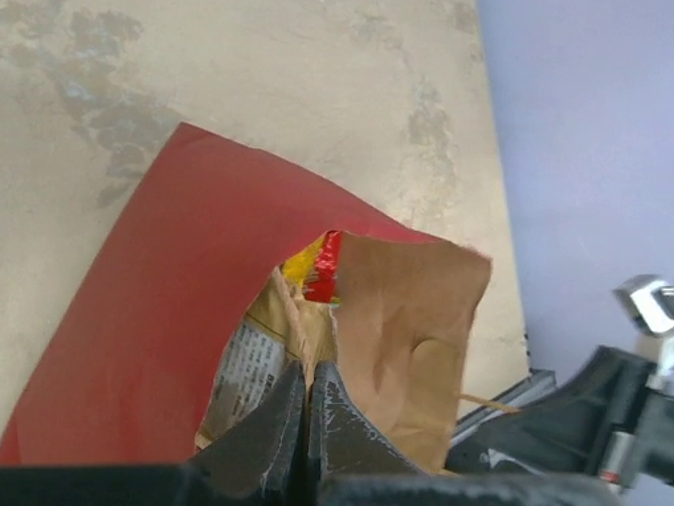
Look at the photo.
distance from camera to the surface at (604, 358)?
36.8cm

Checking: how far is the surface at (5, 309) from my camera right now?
40.2cm

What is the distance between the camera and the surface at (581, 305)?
77.6cm

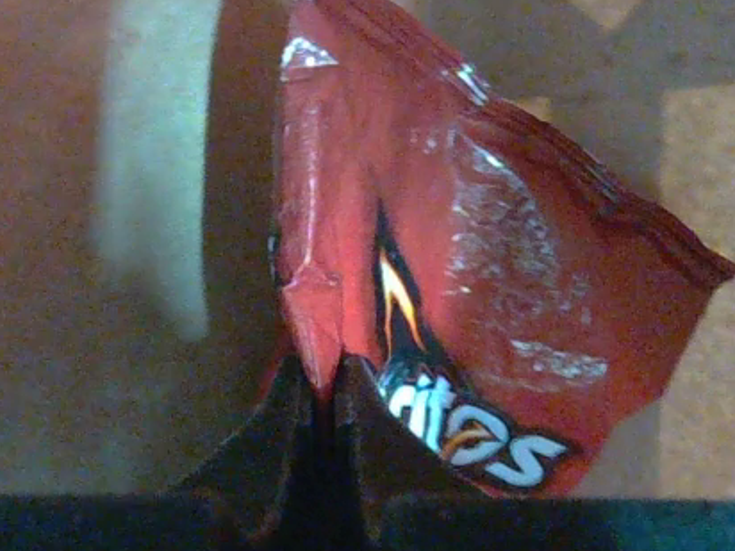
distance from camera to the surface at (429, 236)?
16.7cm

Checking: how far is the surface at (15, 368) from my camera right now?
12.8cm

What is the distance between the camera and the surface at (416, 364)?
16.0cm

